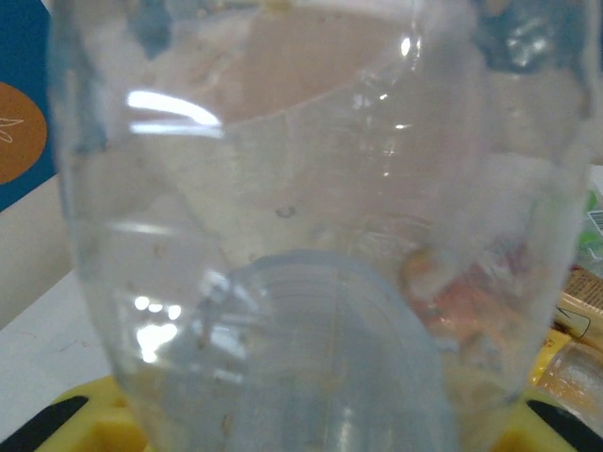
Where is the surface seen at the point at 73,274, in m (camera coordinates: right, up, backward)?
(-0.395, -0.085, -0.641)

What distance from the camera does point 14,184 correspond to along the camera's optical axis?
0.605 metres

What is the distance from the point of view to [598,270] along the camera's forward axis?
1.185 feet

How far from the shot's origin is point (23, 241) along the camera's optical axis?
0.634 m

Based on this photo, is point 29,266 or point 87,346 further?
point 29,266

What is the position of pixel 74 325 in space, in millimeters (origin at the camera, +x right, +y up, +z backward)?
(-336, -149, -548)

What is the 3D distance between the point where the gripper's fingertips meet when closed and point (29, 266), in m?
0.736

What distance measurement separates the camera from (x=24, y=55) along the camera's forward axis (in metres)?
0.576

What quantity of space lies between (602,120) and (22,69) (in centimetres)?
84.1

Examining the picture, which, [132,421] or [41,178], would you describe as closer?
[132,421]

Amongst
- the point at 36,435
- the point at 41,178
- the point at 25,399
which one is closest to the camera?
the point at 36,435

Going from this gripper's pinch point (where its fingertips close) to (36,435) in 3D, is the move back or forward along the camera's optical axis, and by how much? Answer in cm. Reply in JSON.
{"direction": "back", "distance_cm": 4.1}

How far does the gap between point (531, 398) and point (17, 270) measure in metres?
0.783

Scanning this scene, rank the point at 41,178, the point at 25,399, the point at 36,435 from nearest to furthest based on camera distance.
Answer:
the point at 36,435
the point at 25,399
the point at 41,178

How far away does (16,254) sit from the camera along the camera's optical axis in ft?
2.070

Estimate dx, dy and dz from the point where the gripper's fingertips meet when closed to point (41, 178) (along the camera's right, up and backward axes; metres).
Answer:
(-0.446, 0.116, -0.539)

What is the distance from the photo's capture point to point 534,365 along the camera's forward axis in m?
0.298

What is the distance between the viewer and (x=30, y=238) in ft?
2.105

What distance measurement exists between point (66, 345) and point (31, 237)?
23.6cm

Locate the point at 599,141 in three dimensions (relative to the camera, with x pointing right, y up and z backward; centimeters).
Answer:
(40.1, 11.3, -49.0)

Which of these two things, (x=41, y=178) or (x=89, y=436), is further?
(x=41, y=178)

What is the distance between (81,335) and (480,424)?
595 mm

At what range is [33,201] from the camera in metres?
0.631

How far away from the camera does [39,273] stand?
2.181 feet

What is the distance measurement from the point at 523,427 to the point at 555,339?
0.307m

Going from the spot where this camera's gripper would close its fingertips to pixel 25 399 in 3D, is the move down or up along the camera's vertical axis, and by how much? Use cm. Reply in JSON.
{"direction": "down", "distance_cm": 19.0}

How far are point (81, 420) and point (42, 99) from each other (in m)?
0.717
